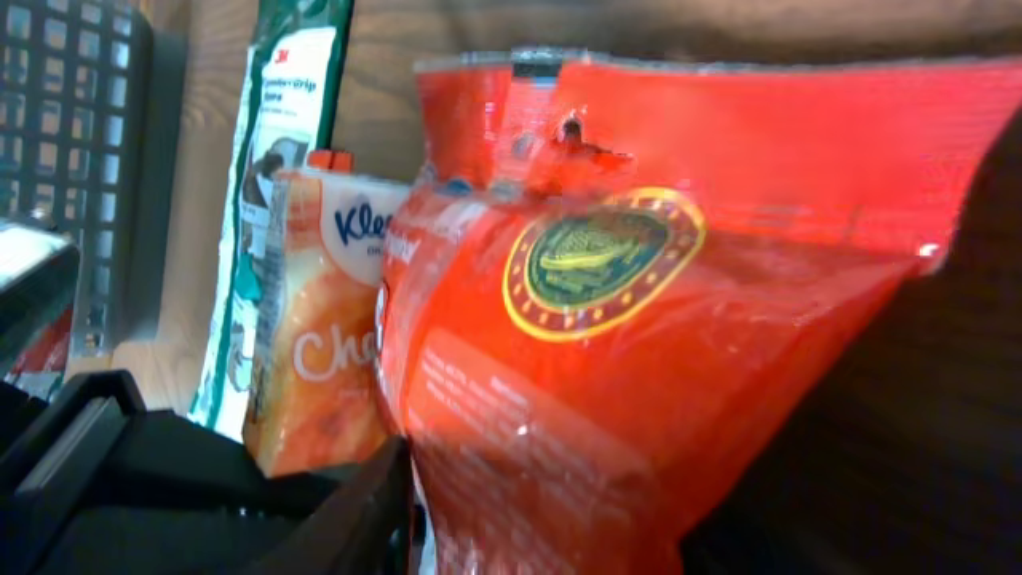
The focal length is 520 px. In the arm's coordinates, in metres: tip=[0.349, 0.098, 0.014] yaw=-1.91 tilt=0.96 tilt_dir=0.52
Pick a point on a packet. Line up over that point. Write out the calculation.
Packet: at (641, 320)
Spot straight below the gripper: (505, 475)
Offset right in the picture: about 0.033 m
Offset up in the picture: about 0.027 m
Picture right, in the arm's axes = (cos(yaw), sin(yaw)) = (cos(-1.91), sin(-1.91)) = (-0.333, -0.943)
Picture up, in the arm's axes = (-sin(yaw), cos(yaw)) = (0.943, -0.333)
Move = offset right * picture right + offset up * picture up = 0.033 * (-0.333, -0.943) + 0.027 * (0.943, -0.333) = (0.014, -0.040) m
Target = tip + move = (0.349, 0.098) + (0.014, -0.040) = (0.363, 0.058) m
Distance to move = sqrt(0.014^2 + (-0.040)^2) = 0.042 m
Already lined up (within 0.02 m)? 0.042 >= 0.02, so no
